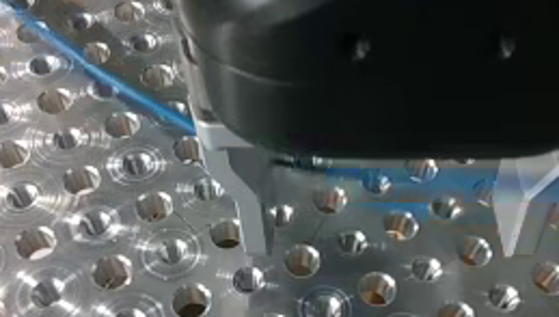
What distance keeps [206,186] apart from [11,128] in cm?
5.4

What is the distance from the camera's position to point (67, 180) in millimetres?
175

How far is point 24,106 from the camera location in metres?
0.188

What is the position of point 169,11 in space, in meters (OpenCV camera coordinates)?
(-0.034, -0.046, 0.214)

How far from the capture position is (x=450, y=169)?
7.12 inches

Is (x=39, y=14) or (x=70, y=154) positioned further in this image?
(x=39, y=14)

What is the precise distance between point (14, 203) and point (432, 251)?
4.17 inches

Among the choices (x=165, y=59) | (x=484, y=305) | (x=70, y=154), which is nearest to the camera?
(x=484, y=305)

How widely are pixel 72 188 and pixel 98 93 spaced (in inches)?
1.24

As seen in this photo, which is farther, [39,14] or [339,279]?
[39,14]

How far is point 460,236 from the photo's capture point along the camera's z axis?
0.551 ft

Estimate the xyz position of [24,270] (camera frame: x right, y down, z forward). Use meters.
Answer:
(-0.059, 0.026, 0.159)

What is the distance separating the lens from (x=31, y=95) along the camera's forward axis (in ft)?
0.626

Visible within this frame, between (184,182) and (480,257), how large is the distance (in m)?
0.080

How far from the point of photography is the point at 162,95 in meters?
0.193

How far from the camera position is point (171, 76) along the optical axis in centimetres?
19.8

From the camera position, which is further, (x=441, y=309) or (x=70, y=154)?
(x=70, y=154)

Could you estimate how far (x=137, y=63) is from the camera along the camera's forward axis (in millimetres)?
199

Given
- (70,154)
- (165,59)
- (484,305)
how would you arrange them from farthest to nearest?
(165,59)
(70,154)
(484,305)

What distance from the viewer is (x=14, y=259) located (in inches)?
6.32

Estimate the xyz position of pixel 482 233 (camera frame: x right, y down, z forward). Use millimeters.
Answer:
(54, 20, 168)

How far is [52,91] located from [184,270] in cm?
6.9

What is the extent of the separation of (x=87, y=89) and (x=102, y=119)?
0.48 inches
